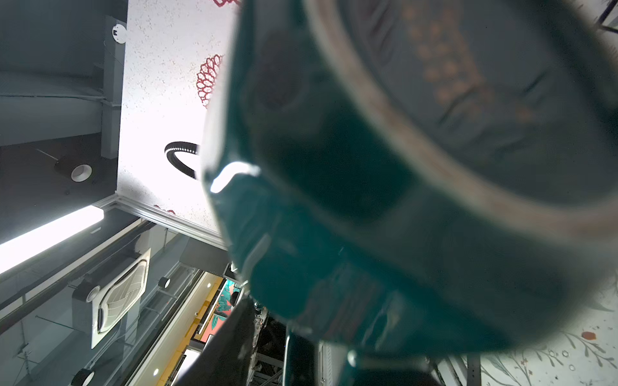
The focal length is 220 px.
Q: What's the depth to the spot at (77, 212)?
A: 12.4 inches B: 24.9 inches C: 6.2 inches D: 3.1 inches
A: B
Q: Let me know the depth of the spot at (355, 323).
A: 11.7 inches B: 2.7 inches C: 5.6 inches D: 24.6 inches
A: B
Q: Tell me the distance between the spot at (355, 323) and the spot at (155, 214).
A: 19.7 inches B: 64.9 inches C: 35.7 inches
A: C
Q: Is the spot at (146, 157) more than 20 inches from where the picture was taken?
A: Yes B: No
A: A
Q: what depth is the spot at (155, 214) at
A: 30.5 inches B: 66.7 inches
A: A
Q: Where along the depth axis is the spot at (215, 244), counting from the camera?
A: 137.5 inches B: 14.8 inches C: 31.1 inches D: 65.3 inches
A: C
